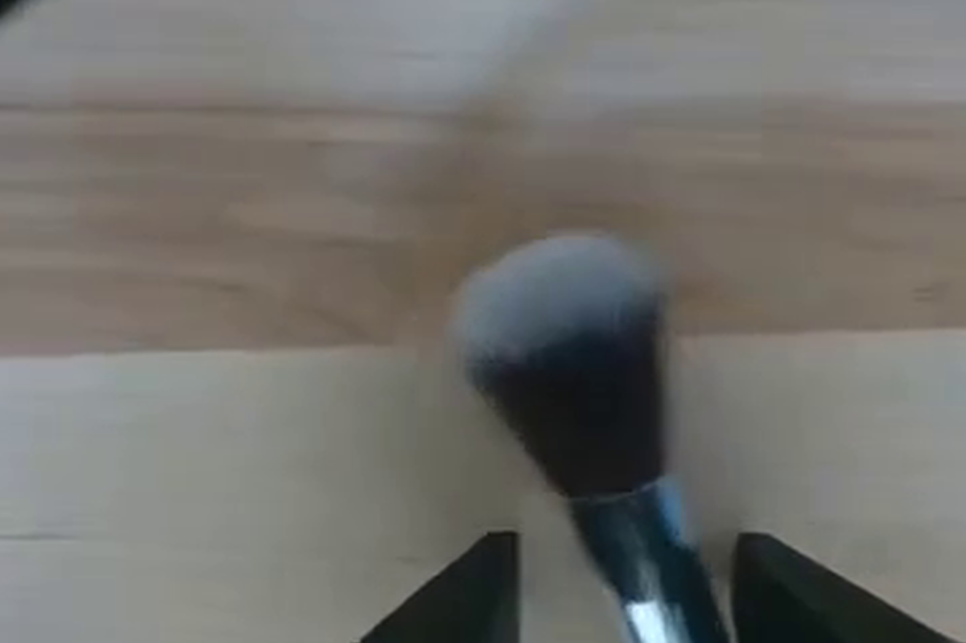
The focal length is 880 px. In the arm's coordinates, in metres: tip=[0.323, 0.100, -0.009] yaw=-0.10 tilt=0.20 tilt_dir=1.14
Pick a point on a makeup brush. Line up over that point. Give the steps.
Makeup brush: pixel (612, 515)
Spot straight below the gripper: (632, 577)
Gap right in the picture ≈ -0.003 m
Gap up in the picture ≈ 0.009 m
Picture right, in the arm's axes = (cos(yaw), sin(yaw)) = (cos(-0.10), sin(-0.10)) = (0.995, -0.100)
Picture up, in the arm's axes = (-sin(yaw), cos(yaw)) = (0.100, 0.995)
Move = gap right · picture right + gap up · picture up = -0.003 · (0.995, -0.100) + 0.009 · (0.100, 0.995) = (-0.002, 0.009) m
New position = tip + move = (0.323, 0.100) + (-0.002, 0.009) = (0.321, 0.109) m
Distance to move = √((-0.002)² + 0.009²) = 0.009 m
Lined up already (within 0.02 m)? 0.009 < 0.02, so yes
